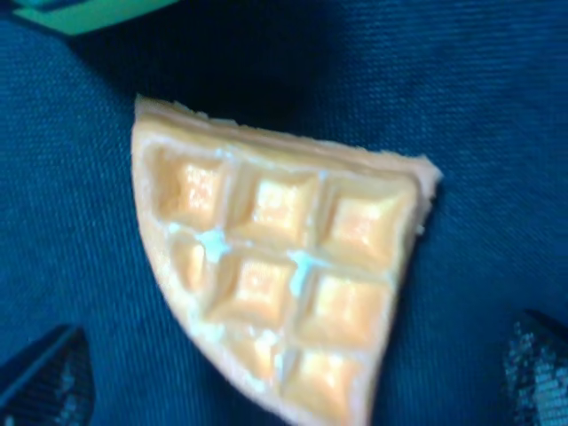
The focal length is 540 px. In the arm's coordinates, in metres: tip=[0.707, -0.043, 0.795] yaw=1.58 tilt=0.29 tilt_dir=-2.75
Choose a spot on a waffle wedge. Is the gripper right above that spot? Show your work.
Waffle wedge: at (280, 294)
Going straight down, the gripper lands at: (301, 315)
Offset right in the picture ~ -0.006 m
Offset up in the picture ~ 0.005 m
Picture right, in the arm's axes = (cos(yaw), sin(yaw)) = (cos(1.58), sin(1.58)) = (-0.009, 1.000)
Picture up, in the arm's axes = (-sin(yaw), cos(yaw)) = (-1.000, -0.009)
Move = offset right * picture right + offset up * picture up = -0.006 * (-0.009, 1.000) + 0.005 * (-1.000, -0.009) = (-0.005, -0.006) m
Target = tip + move = (0.707, -0.043) + (-0.005, -0.006) = (0.702, -0.049) m
Distance to move = sqrt((-0.005)**2 + (-0.006)**2) = 0.008 m
Lined up (within 0.02 m)? 0.008 < 0.02, so yes
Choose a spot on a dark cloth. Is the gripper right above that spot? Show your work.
Dark cloth: at (497, 116)
Going straight down, the gripper lands at: (301, 315)
Offset right in the picture ~ 0.055 m
Offset up in the picture ~ 0.053 m
Picture right, in the arm's axes = (cos(yaw), sin(yaw)) = (cos(1.58), sin(1.58)) = (-0.009, 1.000)
Picture up, in the arm's axes = (-sin(yaw), cos(yaw)) = (-1.000, -0.009)
Move = offset right * picture right + offset up * picture up = 0.055 * (-0.009, 1.000) + 0.053 * (-1.000, -0.009) = (-0.053, 0.055) m
Target = tip + move = (0.707, -0.043) + (-0.053, 0.055) = (0.654, 0.012) m
Distance to move = sqrt((-0.053)**2 + 0.055**2) = 0.076 m
Lined up (within 0.02 m)? 0.076 >= 0.02, so no
